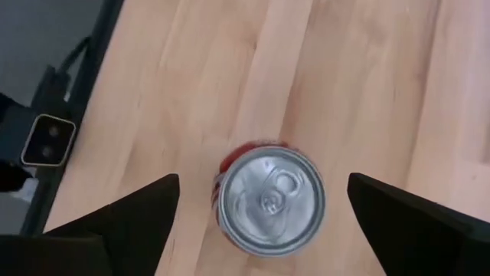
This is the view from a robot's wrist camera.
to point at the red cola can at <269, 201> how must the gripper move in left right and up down The move is 0.3 cm right and 1.6 cm down.
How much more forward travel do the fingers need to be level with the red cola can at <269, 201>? Around 0.9 cm forward.
